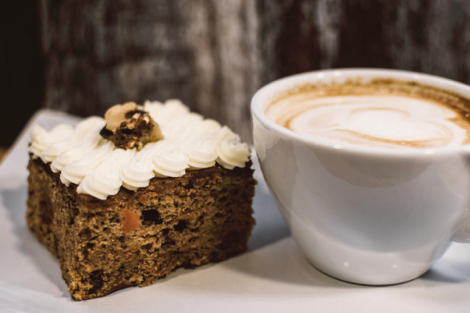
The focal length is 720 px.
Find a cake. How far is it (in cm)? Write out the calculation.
Position in the image: (139, 195)
Edges: (26, 212), (253, 179)
Apparent span = √((253 − 26)² + (212 − 179)²) = 229 px
Real span ≈ 8.2 cm
Depth = focal length × real span ÷ apparent span = 720 × 8.2 ÷ 229 = 25.8 cm
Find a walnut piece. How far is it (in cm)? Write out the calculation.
Position in the image: (130, 126)
Edges: (105, 120), (162, 135)
Apparent span = √((162 − 105)² + (135 − 120)²) = 59 px
Real span ≈ 2.2 cm
Depth = focal length × real span ÷ apparent span = 720 × 2.2 ÷ 59 = 26.8 cm
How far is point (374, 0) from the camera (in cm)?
35.0
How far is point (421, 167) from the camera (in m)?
0.220
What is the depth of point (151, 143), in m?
0.269
